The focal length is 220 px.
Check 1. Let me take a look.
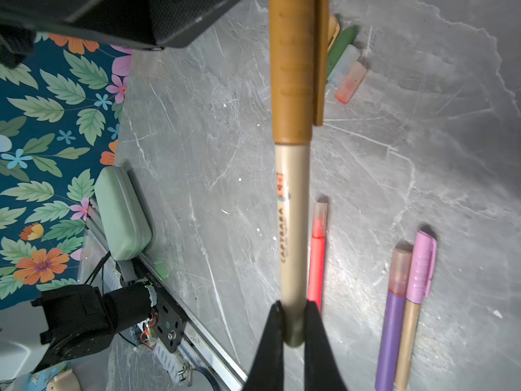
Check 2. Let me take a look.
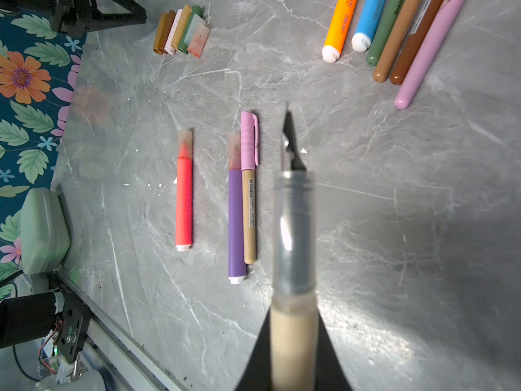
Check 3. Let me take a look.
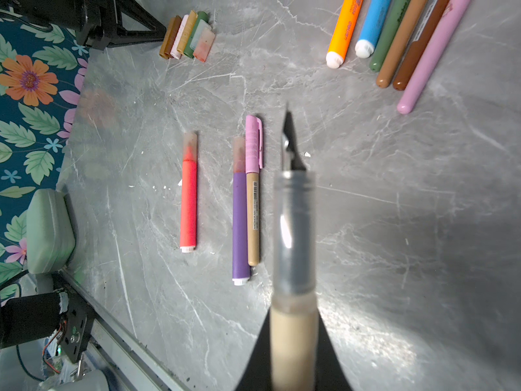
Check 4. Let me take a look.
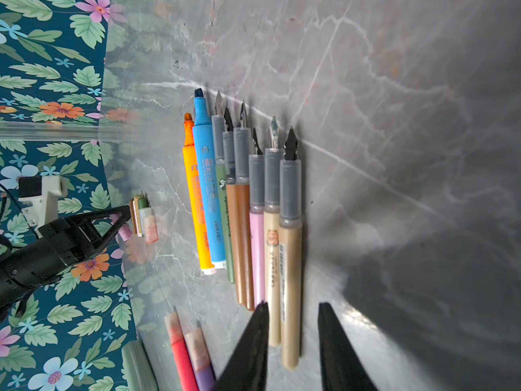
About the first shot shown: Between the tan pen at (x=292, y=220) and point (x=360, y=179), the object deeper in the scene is point (x=360, y=179).
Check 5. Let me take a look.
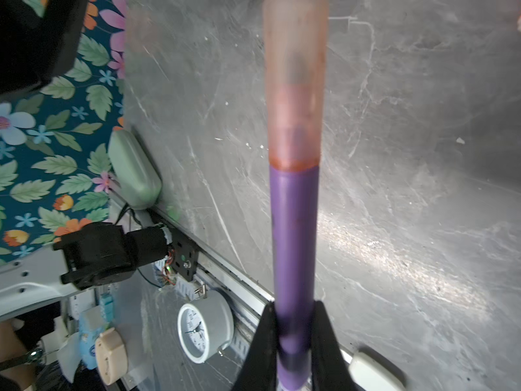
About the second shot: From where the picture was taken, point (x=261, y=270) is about 20.0 centimeters away.
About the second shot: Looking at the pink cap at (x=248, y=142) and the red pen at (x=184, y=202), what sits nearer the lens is the pink cap.
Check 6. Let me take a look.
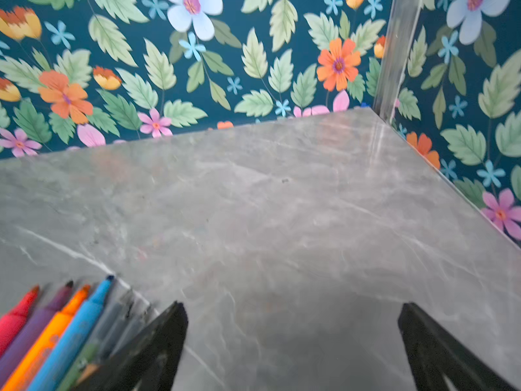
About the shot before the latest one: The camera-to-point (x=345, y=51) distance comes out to 20.8 centimeters.
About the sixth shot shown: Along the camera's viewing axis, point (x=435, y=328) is 7.0 centimeters out.
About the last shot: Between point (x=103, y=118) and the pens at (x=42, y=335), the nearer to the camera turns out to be the pens at (x=42, y=335).
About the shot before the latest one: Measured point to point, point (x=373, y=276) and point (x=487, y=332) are 9.4 centimeters apart.
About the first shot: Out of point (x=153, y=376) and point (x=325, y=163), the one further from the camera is point (x=153, y=376).
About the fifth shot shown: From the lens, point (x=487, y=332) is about 15.8 centimeters away.
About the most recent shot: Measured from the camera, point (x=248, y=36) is 37.9 centimeters away.
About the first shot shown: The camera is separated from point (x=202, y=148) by 35.7 centimeters.
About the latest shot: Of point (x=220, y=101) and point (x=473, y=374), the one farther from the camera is point (x=220, y=101).
